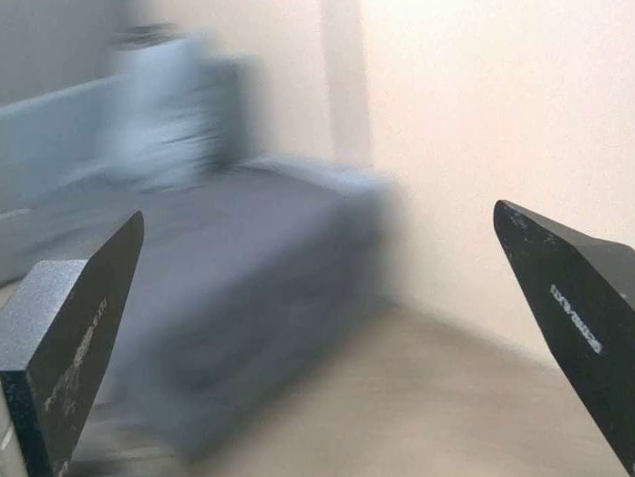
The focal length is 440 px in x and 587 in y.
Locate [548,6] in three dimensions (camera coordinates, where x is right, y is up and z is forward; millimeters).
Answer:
(319, 241, 626)

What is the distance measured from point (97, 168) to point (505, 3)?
118.7 cm

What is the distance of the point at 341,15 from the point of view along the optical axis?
0.871m

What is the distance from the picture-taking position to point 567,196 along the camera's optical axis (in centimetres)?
75.6

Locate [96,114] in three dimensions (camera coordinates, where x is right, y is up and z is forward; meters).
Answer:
(-0.690, 0.289, 1.325)

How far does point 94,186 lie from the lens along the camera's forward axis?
133.4 centimetres

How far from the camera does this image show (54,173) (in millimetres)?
1408

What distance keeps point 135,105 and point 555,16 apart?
1113mm

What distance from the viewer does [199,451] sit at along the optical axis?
0.930 metres

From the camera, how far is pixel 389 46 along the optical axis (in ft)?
2.729

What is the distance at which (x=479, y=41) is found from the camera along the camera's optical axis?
707mm

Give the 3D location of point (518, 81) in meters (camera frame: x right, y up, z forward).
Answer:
(0.310, 0.182, 0.701)

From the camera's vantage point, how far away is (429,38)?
76.7cm

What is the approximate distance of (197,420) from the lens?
3.078ft
